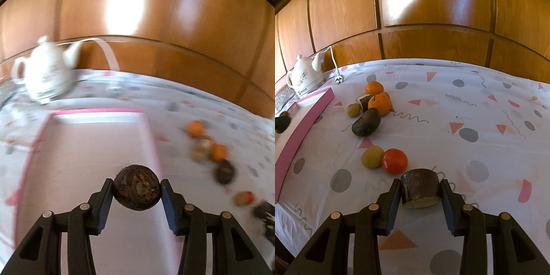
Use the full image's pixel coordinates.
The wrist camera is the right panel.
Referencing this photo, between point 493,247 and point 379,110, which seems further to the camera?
point 379,110

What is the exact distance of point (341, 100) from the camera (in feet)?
0.895

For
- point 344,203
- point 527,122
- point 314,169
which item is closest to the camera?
point 344,203

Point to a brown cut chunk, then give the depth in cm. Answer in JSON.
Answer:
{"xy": [420, 188], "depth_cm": 9.7}

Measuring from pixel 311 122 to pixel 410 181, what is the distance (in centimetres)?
24.9

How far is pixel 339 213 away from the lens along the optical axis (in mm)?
65

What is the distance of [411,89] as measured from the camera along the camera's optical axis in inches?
10.97

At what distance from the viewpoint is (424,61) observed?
39.5 centimetres

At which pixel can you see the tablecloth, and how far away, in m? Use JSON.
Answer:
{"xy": [486, 135], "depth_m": 0.174}

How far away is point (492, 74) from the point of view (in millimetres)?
337

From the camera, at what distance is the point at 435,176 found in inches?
4.25

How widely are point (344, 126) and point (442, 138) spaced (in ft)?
0.542

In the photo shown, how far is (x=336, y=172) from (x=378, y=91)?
0.594ft

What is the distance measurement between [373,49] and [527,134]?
546 mm

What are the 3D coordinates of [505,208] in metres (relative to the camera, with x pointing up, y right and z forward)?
(-0.074, 0.099, 0.097)

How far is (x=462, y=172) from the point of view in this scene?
0.447 ft

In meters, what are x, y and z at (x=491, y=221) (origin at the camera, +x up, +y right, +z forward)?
(-0.053, 0.050, 0.059)

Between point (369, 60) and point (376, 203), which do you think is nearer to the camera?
point (376, 203)

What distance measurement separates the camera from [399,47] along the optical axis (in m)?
0.388
